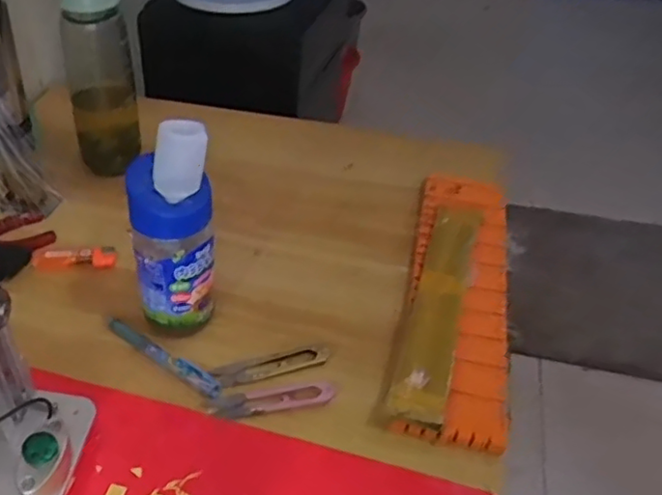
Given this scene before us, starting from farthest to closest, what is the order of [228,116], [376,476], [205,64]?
[205,64], [228,116], [376,476]

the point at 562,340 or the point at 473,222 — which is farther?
the point at 562,340

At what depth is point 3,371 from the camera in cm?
40.1

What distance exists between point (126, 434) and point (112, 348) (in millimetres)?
91

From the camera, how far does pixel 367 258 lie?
0.645 meters

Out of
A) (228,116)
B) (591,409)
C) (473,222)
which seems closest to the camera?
(473,222)

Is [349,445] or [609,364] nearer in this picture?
[349,445]

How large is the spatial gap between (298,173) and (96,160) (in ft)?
0.752

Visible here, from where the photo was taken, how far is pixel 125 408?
1.559ft

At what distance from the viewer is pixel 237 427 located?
1.550 ft

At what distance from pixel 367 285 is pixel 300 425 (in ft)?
0.585

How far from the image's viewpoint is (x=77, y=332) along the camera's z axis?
0.532 meters

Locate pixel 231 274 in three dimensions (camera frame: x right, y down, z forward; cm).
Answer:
(-9.5, 2.6, 60.7)

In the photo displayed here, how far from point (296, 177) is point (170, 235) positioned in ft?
0.949

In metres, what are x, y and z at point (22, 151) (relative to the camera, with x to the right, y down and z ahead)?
(-0.316, -0.100, 0.631)

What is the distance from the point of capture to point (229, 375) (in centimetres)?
51.0

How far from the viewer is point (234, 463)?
449 mm

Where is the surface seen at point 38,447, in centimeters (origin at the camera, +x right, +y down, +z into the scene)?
(-18.9, 12.9, 38.3)

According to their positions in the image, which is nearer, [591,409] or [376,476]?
[376,476]

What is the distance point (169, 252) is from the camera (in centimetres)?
48.1

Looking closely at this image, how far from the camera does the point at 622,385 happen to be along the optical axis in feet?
4.690

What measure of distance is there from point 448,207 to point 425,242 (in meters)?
0.059

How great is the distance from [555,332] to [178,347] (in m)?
1.134
